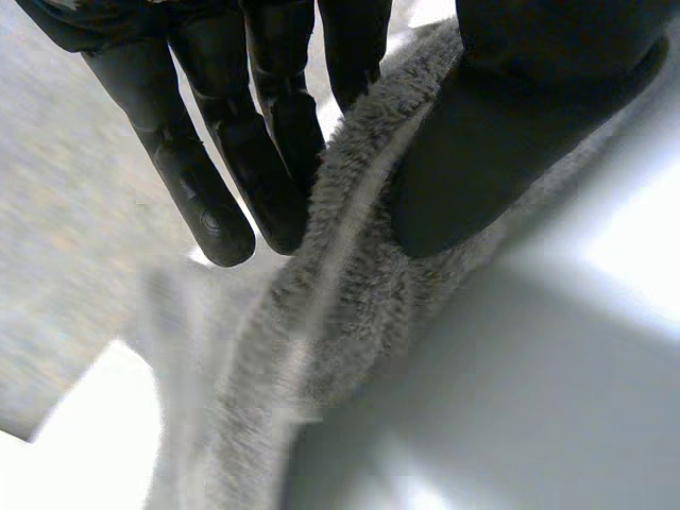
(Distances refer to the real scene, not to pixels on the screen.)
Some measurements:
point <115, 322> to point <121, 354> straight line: 9.7 cm
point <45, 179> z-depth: 54.7 cm
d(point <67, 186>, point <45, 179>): 2.6 cm
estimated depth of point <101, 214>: 58.3 cm
